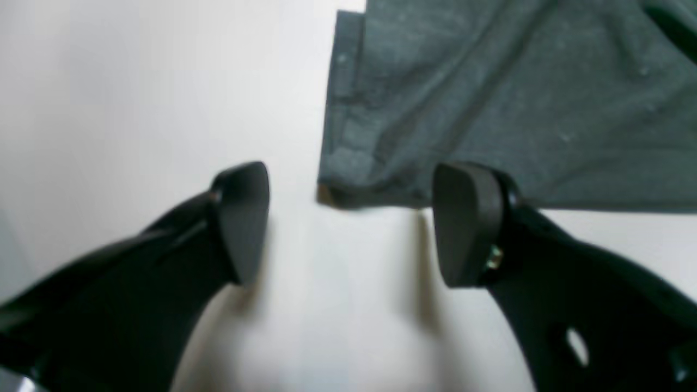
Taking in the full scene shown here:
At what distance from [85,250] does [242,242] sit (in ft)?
0.416

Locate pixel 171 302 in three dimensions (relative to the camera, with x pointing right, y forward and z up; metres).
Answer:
(-0.040, 0.065, -0.023)

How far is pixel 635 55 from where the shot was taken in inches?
5.47

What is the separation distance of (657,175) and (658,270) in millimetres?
43

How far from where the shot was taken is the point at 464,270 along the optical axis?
0.082 m

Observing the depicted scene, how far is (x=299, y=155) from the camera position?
148mm

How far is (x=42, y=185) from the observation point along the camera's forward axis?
0.159m

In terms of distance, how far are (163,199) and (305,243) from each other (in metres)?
0.078

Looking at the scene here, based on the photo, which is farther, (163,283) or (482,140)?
(482,140)

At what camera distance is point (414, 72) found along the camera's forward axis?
0.463ft

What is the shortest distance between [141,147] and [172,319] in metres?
0.127

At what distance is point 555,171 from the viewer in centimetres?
13.6

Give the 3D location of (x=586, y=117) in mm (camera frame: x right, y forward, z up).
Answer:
(108, 137, 38)

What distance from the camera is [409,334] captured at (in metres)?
0.136

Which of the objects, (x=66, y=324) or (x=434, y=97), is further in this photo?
(x=434, y=97)

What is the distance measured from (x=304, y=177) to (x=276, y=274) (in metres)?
0.049

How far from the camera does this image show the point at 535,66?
0.141 metres

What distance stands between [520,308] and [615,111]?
12.2cm

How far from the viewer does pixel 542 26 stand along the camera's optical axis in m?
0.143

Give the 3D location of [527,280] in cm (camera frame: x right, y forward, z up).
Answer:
(4.2, 7.1, -2.0)

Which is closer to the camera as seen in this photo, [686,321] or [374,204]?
[686,321]
